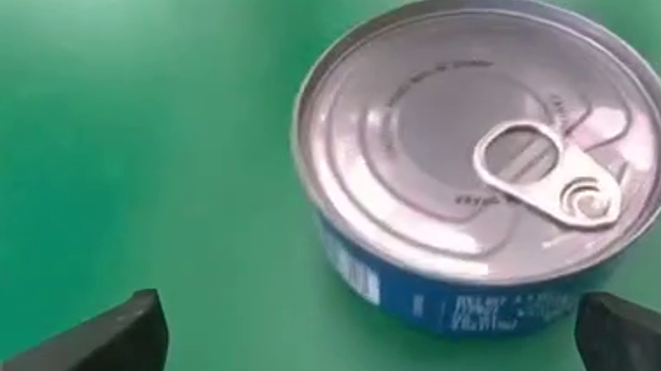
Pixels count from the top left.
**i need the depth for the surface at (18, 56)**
approximately 20.7 centimeters

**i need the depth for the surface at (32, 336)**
approximately 14.4 centimeters

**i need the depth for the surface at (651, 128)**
approximately 12.4 centimeters

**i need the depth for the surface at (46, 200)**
approximately 16.9 centimeters

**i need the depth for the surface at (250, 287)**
approximately 14.7 centimeters

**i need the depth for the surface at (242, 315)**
approximately 14.2 centimeters

